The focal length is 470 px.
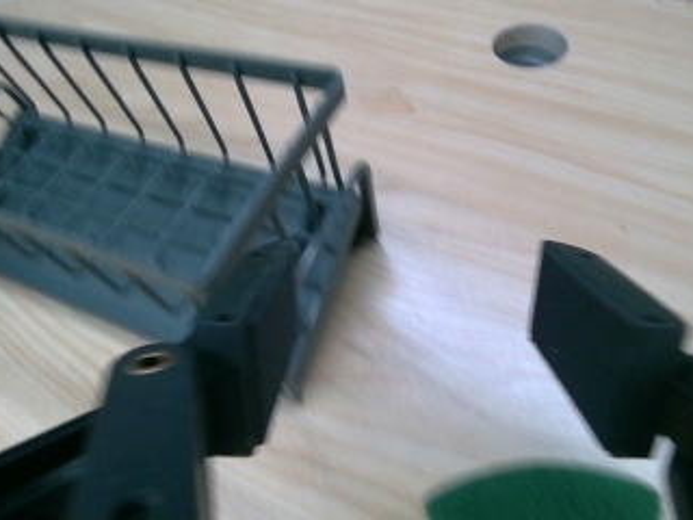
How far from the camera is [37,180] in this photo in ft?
0.87

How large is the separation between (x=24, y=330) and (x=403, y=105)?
25.0 cm

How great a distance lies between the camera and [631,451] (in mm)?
75

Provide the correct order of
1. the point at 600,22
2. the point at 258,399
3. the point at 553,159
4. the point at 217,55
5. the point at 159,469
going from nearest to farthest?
1. the point at 159,469
2. the point at 258,399
3. the point at 217,55
4. the point at 553,159
5. the point at 600,22

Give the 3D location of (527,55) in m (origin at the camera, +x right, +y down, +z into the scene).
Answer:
(0.128, -0.144, 0.322)

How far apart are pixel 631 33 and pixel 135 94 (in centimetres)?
35.4

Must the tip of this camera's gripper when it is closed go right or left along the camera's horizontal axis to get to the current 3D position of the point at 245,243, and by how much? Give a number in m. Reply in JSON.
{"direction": "left", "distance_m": 0.041}

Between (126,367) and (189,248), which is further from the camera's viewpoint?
(189,248)

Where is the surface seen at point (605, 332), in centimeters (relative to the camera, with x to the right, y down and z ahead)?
(4.3, 1.2, 7.5)

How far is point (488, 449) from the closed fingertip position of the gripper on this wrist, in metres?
0.11

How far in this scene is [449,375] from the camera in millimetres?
202

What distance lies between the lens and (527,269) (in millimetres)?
223

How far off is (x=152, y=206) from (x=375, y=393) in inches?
5.75

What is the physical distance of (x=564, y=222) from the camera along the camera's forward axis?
0.766 feet

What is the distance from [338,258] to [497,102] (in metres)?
0.16

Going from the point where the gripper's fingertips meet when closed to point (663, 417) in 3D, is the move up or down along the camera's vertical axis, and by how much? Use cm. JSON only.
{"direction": "down", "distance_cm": 1.9}

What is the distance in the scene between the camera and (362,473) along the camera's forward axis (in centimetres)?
18.8

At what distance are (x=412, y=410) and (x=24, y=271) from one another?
0.706 feet

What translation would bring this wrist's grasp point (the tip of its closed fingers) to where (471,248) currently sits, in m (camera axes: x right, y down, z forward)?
(0.047, -0.012, 0.123)

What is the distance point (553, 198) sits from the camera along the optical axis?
0.24m

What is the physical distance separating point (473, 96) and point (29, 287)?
278 mm

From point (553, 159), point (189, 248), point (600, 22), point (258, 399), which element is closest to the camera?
point (258, 399)

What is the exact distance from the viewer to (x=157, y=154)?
25.8 cm

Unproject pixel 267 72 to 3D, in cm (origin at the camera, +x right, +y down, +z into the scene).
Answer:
(-2.9, -7.0, 17.8)

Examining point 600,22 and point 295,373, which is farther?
point 600,22

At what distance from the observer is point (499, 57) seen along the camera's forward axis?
326 millimetres
